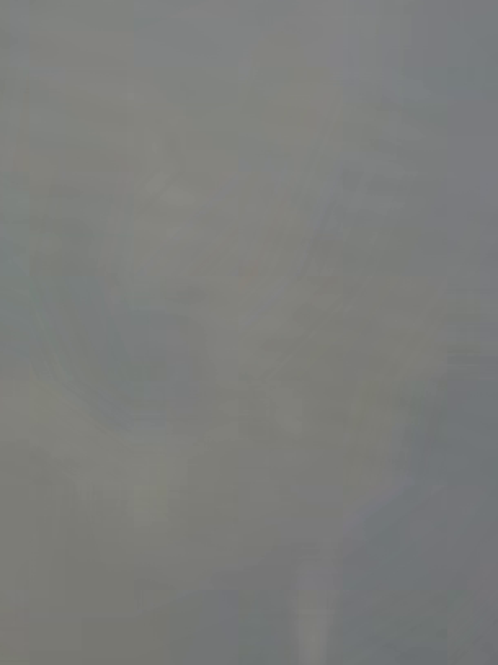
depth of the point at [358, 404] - 45 cm
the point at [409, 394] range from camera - 46 cm
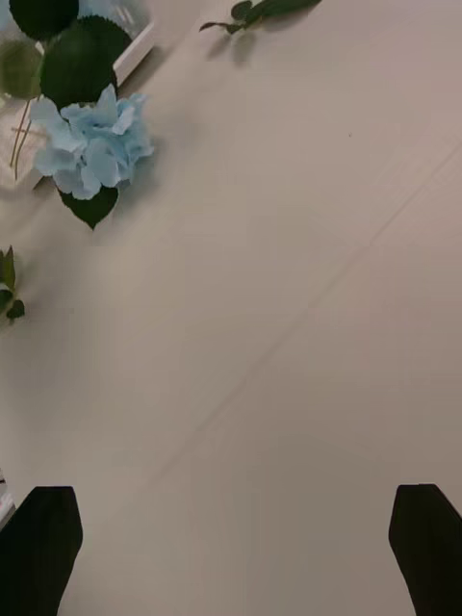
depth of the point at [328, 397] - 31 cm
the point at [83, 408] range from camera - 41 cm
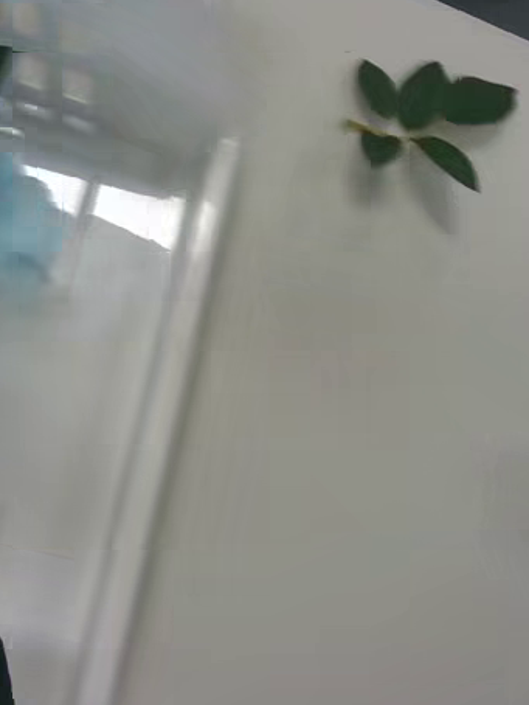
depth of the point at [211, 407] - 34 cm
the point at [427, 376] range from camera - 38 cm
